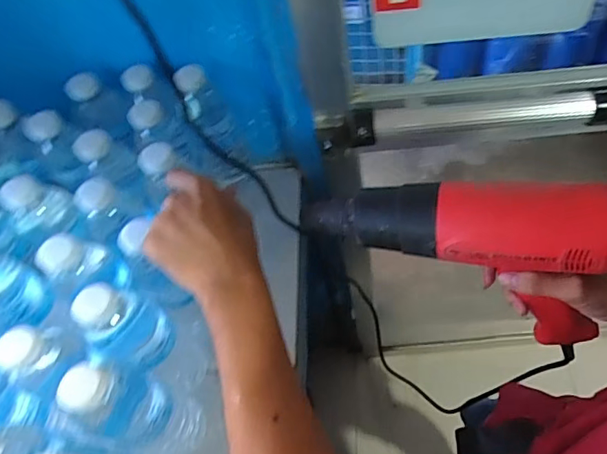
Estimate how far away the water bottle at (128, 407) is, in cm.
44.7
